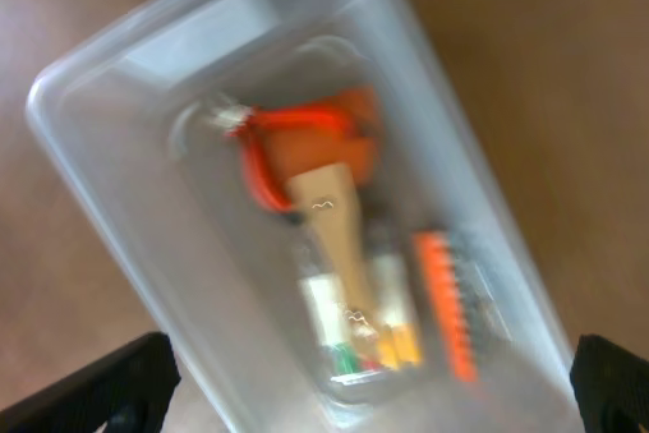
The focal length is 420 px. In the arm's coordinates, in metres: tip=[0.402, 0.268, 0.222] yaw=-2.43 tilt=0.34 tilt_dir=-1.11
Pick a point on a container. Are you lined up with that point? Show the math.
Container: at (272, 38)
Spot straight below the gripper: (345, 225)
Gap right in the picture ≈ -0.054 m
Gap up in the picture ≈ 0.134 m
Picture right, in the arm's axes = (cos(yaw), sin(yaw)) = (cos(-2.43), sin(-2.43)) = (-0.757, -0.653)
Picture up, in the arm's axes = (-sin(yaw), cos(yaw)) = (0.653, -0.757)
Move = gap right × picture right + gap up × picture up = -0.054 × (-0.757, -0.653) + 0.134 × (0.653, -0.757) = (0.128, -0.066) m
Target = tip + move = (0.402, 0.268) + (0.128, -0.066) = (0.530, 0.202) m
Distance to move = √(0.128² + (-0.066)²) = 0.144 m
Lined up (within 0.02 m)? 0.144 ≥ 0.02, so no
